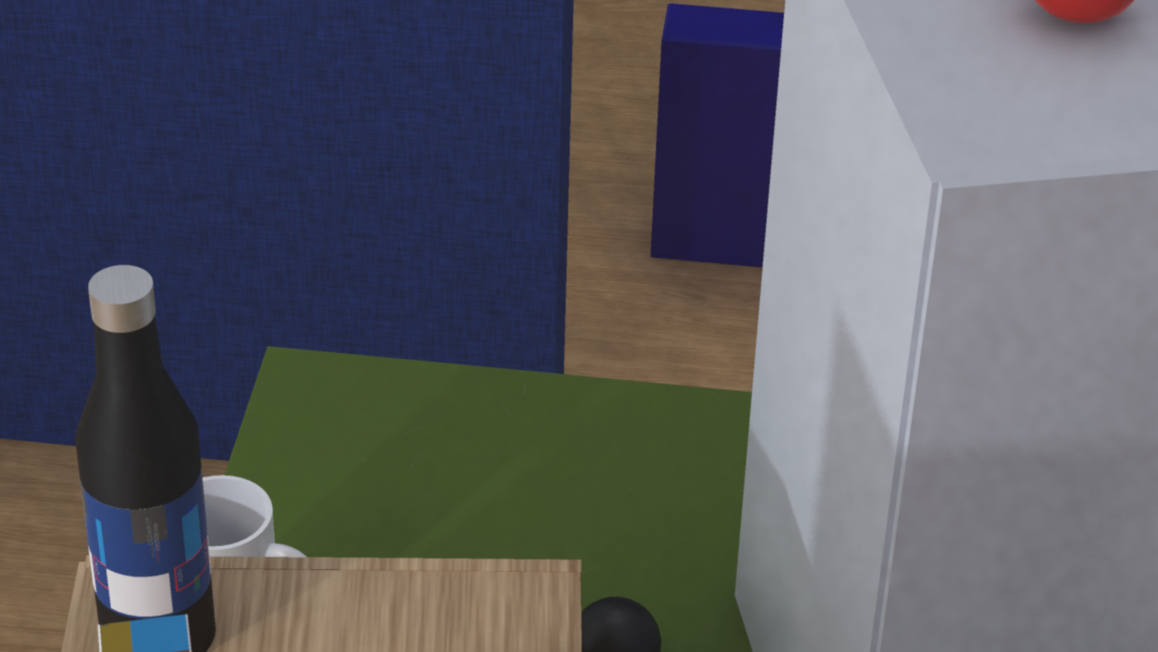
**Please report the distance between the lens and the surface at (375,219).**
2.92 metres.

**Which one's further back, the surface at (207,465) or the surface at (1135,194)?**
The surface at (207,465).

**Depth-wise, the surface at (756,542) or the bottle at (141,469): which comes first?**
The bottle at (141,469).

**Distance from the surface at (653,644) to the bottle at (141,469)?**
0.44 metres.

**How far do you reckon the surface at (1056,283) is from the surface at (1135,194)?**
0.06 metres.

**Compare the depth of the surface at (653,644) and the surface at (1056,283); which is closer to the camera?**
The surface at (1056,283).

